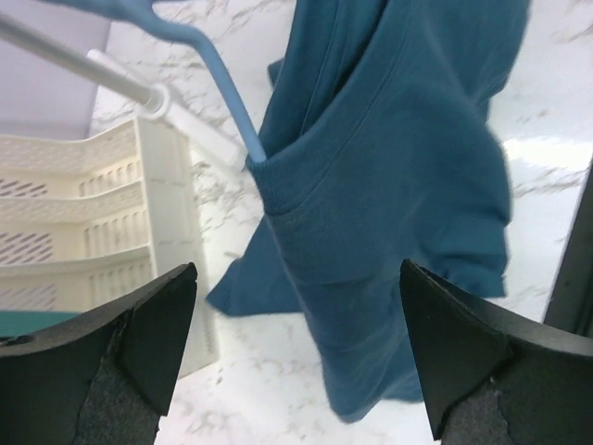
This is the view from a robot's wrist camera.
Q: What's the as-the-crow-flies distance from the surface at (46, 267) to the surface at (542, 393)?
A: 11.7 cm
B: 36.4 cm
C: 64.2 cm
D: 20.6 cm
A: C
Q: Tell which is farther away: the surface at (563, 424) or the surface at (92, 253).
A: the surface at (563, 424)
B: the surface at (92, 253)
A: B
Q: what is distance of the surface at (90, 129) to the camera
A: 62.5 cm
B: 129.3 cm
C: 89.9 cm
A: A
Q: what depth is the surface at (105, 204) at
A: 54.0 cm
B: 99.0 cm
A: A
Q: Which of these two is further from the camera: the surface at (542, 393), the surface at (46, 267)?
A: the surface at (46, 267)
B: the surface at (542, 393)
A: A
